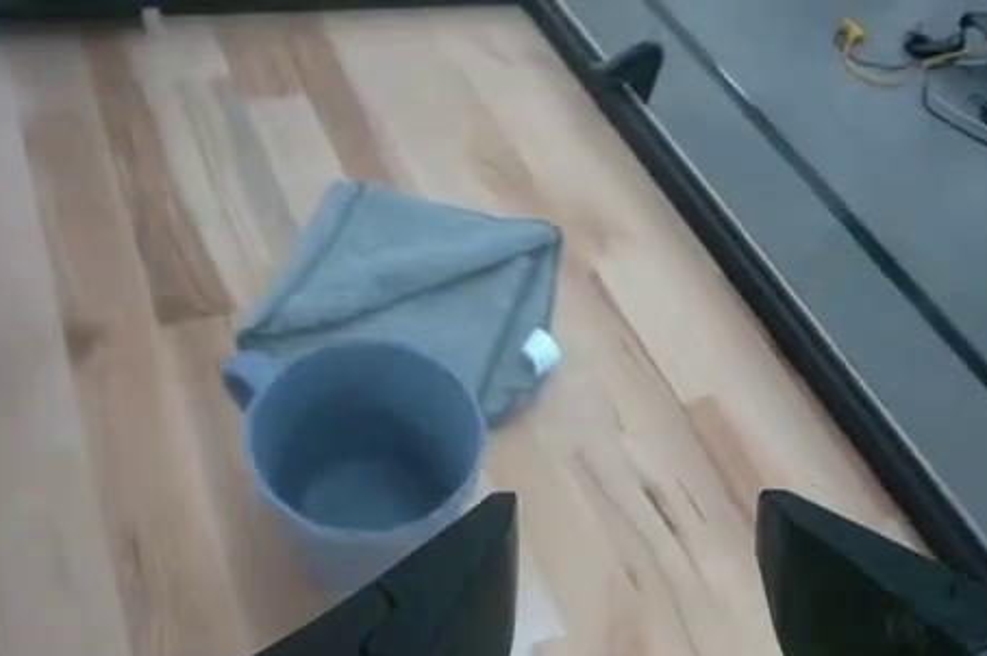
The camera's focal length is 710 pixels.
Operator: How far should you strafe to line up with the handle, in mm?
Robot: left 177 millimetres
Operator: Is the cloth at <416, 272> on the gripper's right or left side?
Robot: left
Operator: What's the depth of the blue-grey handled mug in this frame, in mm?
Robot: 319 millimetres
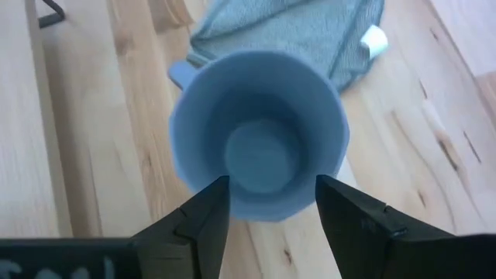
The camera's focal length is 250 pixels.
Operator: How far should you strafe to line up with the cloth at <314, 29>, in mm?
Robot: right 49 millimetres
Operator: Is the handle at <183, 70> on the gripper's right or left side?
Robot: left
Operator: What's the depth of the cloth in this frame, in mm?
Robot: 229 millimetres
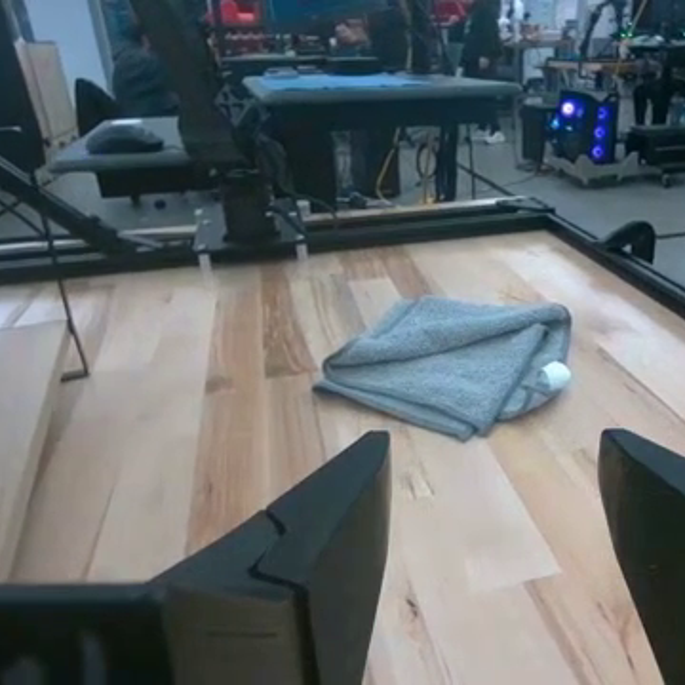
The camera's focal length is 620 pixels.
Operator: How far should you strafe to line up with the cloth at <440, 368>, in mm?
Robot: left 8 millimetres
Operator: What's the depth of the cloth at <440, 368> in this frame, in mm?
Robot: 450 millimetres
